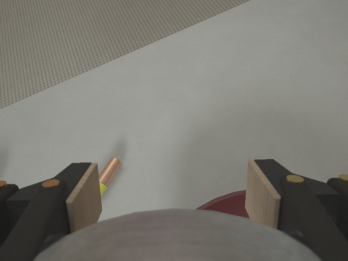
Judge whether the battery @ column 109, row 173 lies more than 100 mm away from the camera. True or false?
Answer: true
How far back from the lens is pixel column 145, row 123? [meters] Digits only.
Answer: 0.321
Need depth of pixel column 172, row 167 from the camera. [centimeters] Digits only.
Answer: 28.7
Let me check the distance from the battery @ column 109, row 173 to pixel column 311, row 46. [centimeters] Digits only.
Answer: 28.1
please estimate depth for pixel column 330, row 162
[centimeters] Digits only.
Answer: 26.1
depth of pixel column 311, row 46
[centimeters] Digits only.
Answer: 33.5
